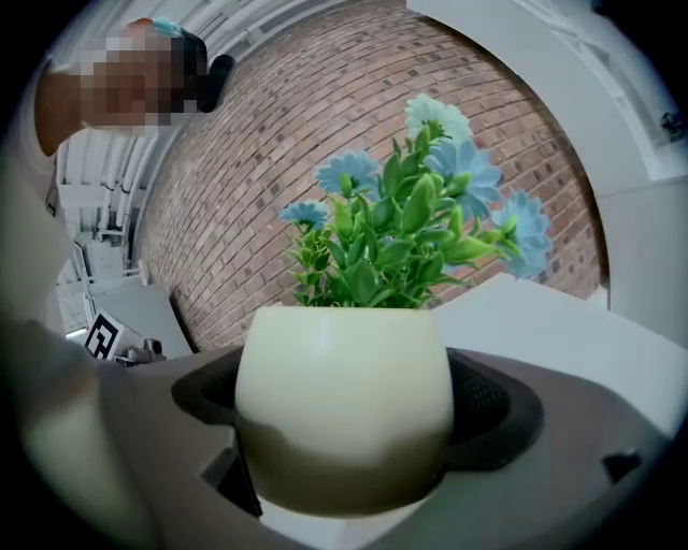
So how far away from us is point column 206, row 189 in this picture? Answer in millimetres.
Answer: 595 millimetres.
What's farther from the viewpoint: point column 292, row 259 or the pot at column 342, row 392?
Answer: Point column 292, row 259.
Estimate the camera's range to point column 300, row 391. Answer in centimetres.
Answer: 4.7 centimetres.
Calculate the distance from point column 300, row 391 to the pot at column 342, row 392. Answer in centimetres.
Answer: 1.4 centimetres.
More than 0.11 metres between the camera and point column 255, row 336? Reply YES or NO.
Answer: NO.
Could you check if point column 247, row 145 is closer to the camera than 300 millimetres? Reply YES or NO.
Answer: NO.
